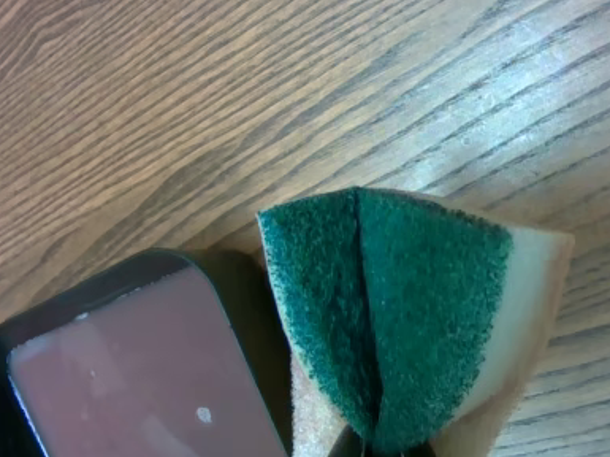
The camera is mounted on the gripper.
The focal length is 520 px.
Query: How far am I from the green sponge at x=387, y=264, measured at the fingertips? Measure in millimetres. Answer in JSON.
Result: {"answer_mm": 36}
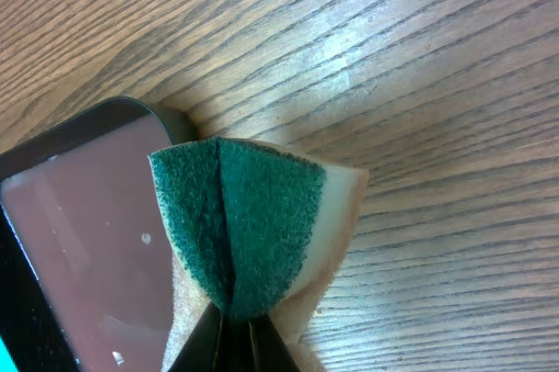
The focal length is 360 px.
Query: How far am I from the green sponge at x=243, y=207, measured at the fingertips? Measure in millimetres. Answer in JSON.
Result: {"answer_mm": 33}
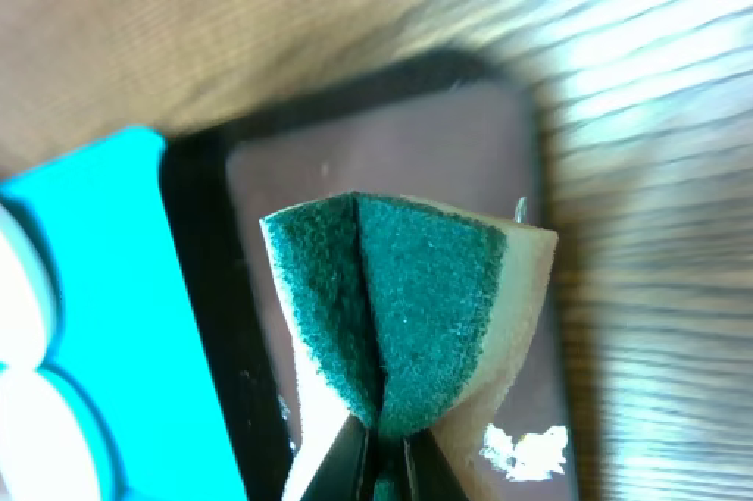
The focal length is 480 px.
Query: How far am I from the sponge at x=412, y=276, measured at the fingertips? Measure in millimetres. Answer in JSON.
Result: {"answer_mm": 34}
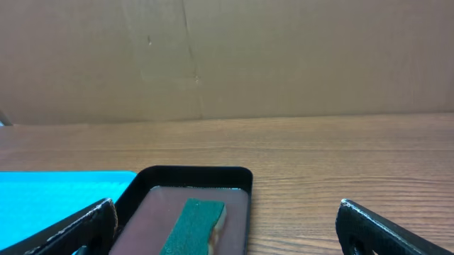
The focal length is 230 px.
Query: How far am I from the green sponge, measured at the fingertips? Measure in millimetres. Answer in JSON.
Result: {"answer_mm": 198}
